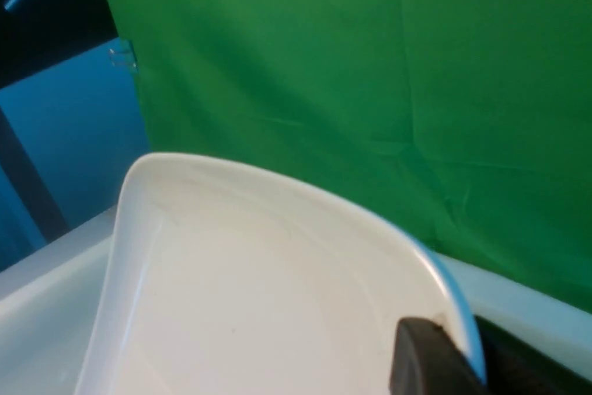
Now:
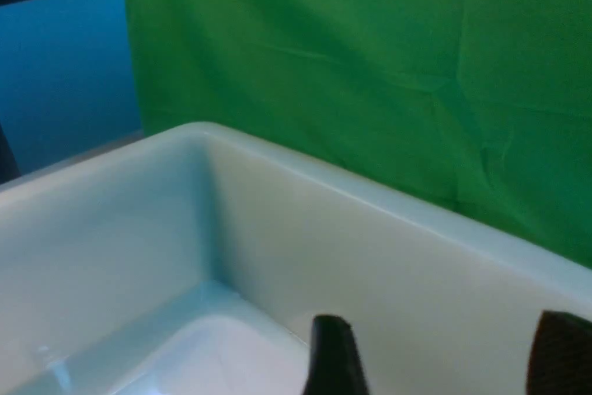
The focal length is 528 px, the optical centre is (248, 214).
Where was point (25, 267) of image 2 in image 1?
[75, 336]
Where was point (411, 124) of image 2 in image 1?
[386, 180]
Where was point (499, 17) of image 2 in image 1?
[436, 96]
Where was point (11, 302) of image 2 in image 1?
[68, 366]
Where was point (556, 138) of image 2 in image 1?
[503, 190]
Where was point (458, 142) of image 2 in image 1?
[426, 194]
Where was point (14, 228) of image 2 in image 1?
[62, 305]
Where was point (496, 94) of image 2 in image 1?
[448, 156]
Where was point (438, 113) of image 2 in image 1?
[405, 171]
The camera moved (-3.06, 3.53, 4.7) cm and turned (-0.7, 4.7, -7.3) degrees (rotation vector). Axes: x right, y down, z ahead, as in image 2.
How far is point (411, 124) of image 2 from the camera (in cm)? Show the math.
In image 1: (386, 180)
Lens distortion: small
Corrected for the turn = (386, 180) rotated by (0.7, -4.7, 7.3) degrees = (344, 189)
Disparity in x = 344 − 411 = -67 px
Pixels from centre = 344 − 248 = 96 px
Depth = (focal length × move right − pixels from centre × move ahead) ÷ disparity = (528 × (-3.06) − 96 × 4.7) ÷ (-67) = (-1615.68 − 451.2) ÷ (-67) = -2066.88 ÷ (-67) = 30.8 cm
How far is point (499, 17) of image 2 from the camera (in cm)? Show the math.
In image 1: (436, 96)
Lens distortion: small
Corrected for the turn = (436, 96) rotated by (0.7, -4.7, 7.3) degrees = (402, 114)
Disparity in x = 402 − 499 = -97 px
Pixels from centre = 402 − 248 = 154 px
Depth = (focal length × move right − pixels from centre × move ahead) ÷ disparity = (528 × (-3.06) − 154 × 4.7) ÷ (-97) = (-1615.68 − 723.8) ÷ (-97) = -2339.48 ÷ (-97) = 24.1 cm
